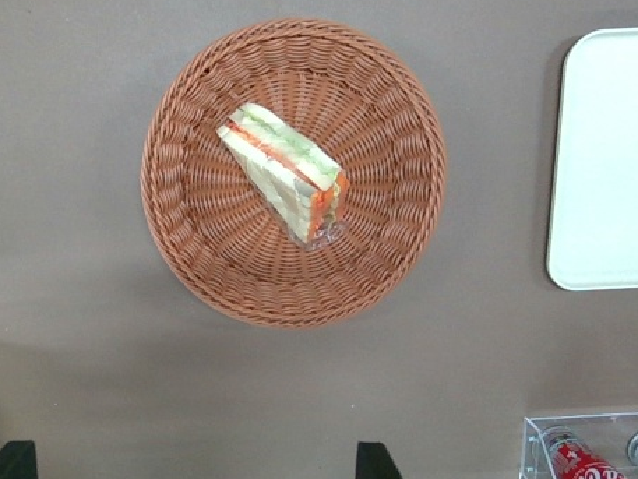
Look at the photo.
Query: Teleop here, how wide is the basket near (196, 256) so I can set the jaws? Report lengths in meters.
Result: Roughly 0.290m
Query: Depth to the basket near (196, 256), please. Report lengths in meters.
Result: Roughly 0.562m
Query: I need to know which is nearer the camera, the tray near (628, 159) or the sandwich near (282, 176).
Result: The sandwich
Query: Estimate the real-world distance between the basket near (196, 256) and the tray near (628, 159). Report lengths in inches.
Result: Roughly 18.2in
